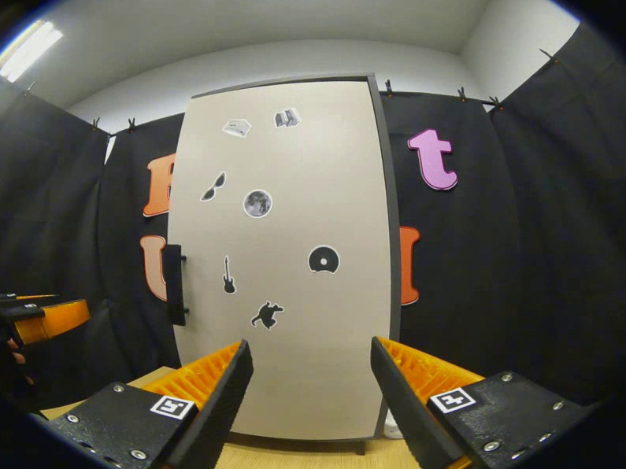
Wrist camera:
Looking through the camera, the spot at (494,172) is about seven hundred eighty-four millimetres away.
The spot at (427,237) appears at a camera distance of seven hundred sixty-nine millimetres.
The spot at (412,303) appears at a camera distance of seven hundred sixty millimetres.
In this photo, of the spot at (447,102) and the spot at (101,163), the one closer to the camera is the spot at (101,163).
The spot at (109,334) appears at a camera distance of six hundred forty-one millimetres.
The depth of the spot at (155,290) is seven hundred twenty-two millimetres.
